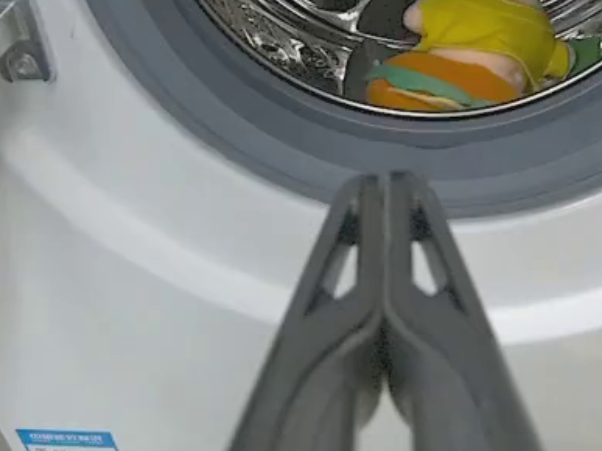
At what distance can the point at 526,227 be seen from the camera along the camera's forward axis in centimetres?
41.1

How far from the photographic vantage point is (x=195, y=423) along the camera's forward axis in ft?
1.763

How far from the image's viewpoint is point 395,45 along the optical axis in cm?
57.9

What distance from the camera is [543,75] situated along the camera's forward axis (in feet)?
1.834

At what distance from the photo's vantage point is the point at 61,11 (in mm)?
372

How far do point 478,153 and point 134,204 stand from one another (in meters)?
0.196

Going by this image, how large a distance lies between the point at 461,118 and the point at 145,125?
0.191 metres

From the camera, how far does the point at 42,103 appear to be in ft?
1.335

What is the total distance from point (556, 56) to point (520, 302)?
0.737 ft

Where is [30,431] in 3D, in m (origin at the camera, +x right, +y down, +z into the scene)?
(-0.188, 0.143, 0.570)

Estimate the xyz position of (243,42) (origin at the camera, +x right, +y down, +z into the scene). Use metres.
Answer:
(-0.036, -0.110, 0.458)

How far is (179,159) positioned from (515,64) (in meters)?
0.265

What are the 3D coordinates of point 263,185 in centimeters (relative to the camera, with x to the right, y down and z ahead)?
(-2.1, -2.2, 42.5)

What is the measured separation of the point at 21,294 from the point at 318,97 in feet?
0.697

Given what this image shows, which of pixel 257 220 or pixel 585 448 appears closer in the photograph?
pixel 257 220

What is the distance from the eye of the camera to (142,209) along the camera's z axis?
444mm

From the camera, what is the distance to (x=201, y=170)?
1.387 ft

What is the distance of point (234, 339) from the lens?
47.6cm

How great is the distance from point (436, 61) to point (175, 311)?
0.251 metres
